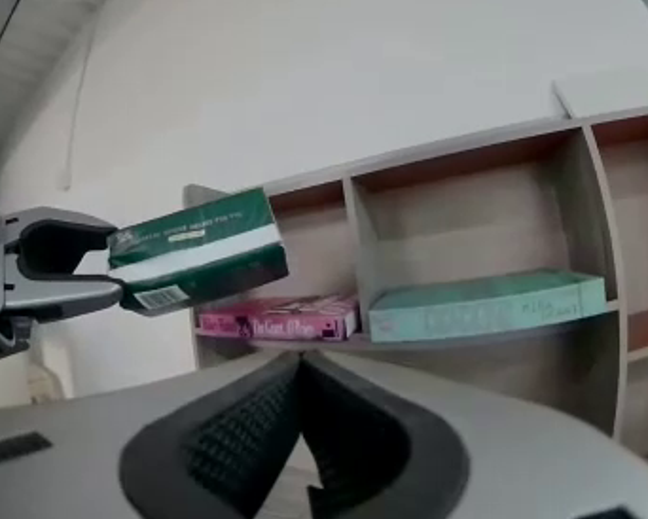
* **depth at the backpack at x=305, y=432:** not in view
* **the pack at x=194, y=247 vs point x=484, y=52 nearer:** the pack at x=194, y=247
